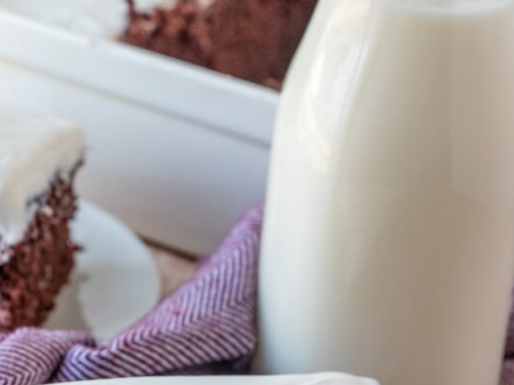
How far away does the round white plate at [105, 277] sit from the point where this was shot?
Answer:
roughly 19.9 in
